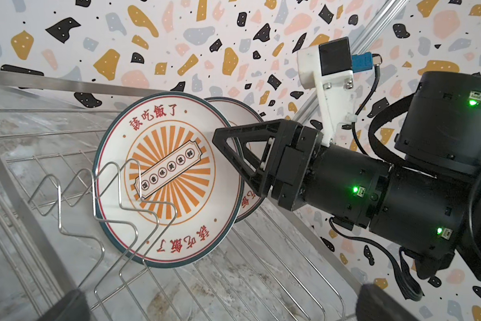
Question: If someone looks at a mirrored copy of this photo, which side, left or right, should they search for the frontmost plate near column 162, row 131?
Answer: right

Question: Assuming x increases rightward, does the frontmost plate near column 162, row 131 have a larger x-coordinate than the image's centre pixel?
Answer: no

